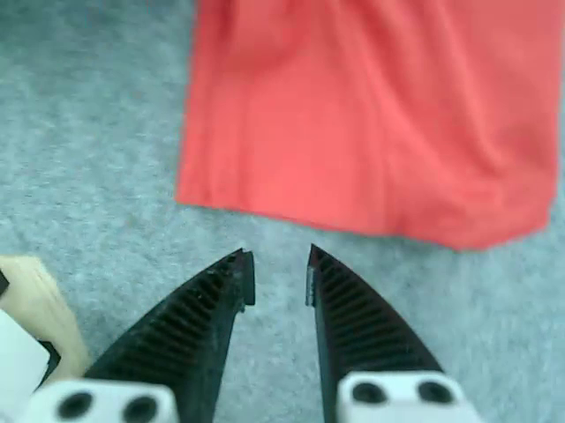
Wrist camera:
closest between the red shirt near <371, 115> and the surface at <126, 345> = the surface at <126, 345>
